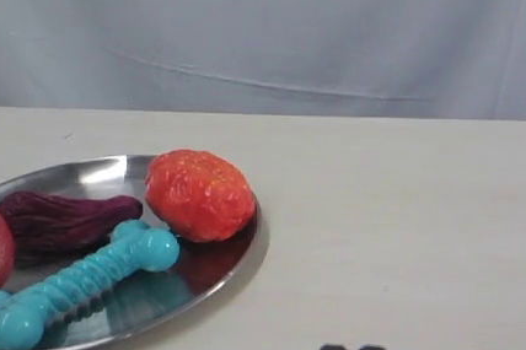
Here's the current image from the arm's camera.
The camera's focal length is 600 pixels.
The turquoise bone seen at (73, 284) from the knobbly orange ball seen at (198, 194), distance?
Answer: 0.110 m.
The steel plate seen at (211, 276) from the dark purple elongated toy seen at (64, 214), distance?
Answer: 0.126 m.
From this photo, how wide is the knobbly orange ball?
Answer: 0.084 m.
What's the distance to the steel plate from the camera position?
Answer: 0.438 m.
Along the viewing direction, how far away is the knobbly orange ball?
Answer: 0.463 m.
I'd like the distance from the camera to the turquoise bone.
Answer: 0.407 m.
